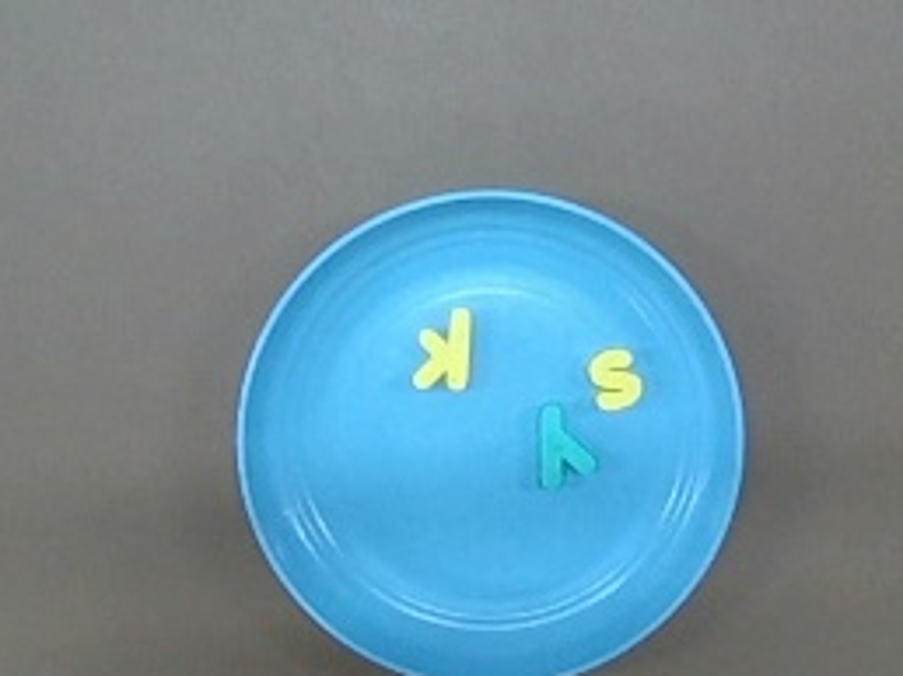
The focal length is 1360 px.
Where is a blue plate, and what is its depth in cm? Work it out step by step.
Location: (491, 415)
Edges: (266, 552), (717, 326)
Size in pixels = sqrt((717 - 266)**2 + (552 - 326)**2) = 504 px
Real size ~ 19.7 cm
Distance from the camera = focal length * real size / size in pixels = 1360 * 19.7 / 504 = 53.2 cm
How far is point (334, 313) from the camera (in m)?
0.536
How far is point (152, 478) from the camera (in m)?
0.552
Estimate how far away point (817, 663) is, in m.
0.565
